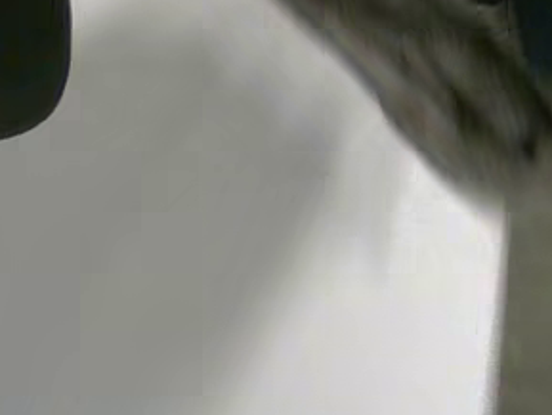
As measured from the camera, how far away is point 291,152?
9.25 inches

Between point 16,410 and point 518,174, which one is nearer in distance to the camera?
point 16,410

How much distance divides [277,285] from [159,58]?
0.244 feet

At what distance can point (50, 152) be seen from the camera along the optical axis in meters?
0.189

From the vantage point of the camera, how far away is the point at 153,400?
7.09 inches

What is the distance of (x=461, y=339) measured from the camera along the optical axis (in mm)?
247

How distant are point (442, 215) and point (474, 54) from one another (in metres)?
0.058

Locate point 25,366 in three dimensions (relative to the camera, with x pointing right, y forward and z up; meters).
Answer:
(-0.052, 0.167, -0.033)

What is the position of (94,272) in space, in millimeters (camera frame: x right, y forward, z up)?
(-42, 183, -15)

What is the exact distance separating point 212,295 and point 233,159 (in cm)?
4.2

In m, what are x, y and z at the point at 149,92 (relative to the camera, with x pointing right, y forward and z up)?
(-0.035, 0.213, 0.033)

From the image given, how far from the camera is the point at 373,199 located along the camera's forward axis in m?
0.246

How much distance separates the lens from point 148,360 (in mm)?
183

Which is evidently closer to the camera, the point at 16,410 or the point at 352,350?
the point at 16,410

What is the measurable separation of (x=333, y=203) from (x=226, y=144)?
3.9 cm

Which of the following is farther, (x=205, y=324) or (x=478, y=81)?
(x=478, y=81)

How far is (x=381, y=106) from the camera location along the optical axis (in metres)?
0.269

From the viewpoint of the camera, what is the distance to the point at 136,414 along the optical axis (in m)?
0.176

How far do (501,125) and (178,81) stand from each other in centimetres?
11.9

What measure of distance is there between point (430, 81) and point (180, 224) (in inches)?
4.49

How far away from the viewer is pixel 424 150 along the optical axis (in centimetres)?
27.0
